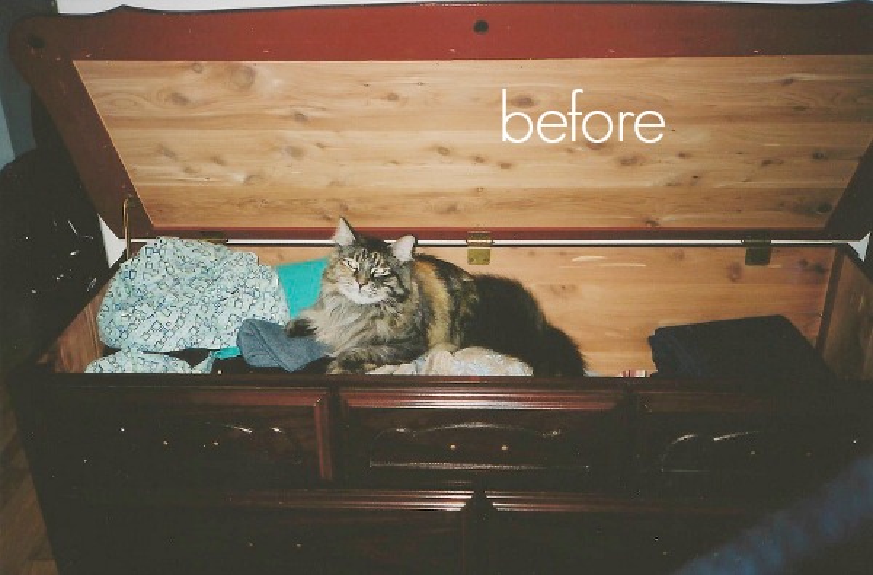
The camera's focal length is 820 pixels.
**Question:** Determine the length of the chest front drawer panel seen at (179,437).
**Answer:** 1.3 ft.

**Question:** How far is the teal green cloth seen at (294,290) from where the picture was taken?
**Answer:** 4.5 ft.

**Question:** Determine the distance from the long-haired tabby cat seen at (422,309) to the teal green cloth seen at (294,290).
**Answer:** 0.8 ft.

